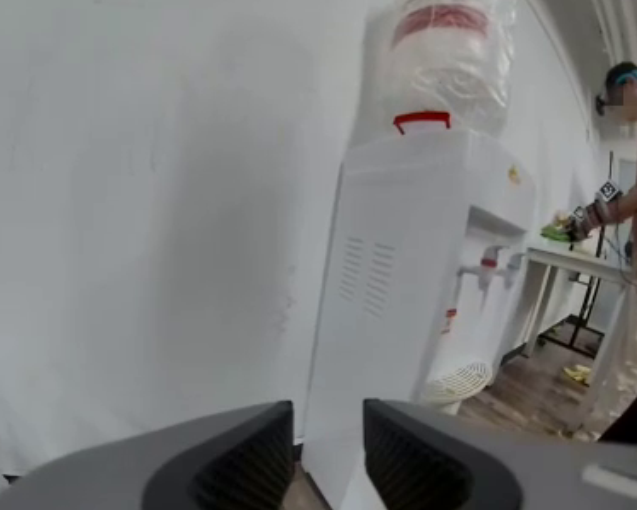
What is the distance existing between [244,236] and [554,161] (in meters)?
1.811

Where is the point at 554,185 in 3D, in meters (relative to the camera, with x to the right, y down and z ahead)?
(1.459, -0.470, 1.238)

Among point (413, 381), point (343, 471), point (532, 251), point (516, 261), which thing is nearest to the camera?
point (413, 381)

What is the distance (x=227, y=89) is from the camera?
0.380 metres

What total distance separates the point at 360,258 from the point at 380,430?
36.4 cm

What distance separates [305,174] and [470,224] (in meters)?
0.300

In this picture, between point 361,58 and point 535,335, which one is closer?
point 361,58

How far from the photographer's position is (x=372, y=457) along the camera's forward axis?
0.085 meters

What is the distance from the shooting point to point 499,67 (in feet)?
1.149

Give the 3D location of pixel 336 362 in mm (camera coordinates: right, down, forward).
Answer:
(35, 212, 479)

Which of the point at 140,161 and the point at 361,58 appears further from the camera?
the point at 361,58

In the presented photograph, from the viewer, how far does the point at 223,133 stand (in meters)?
0.394

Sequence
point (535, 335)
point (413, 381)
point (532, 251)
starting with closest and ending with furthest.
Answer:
point (413, 381) < point (532, 251) < point (535, 335)

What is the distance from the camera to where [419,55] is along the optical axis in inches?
14.07

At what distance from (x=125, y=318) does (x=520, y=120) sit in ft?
4.809

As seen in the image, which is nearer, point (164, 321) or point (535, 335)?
point (164, 321)

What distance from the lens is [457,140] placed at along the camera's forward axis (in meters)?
0.280

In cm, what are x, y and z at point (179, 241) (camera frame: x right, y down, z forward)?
(-22.5, -2.5, 39.3)

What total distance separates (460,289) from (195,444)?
1.316ft

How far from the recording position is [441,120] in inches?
14.32

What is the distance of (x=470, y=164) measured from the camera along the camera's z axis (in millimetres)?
276

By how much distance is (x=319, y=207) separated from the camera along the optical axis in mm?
503

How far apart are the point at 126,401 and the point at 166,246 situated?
308mm
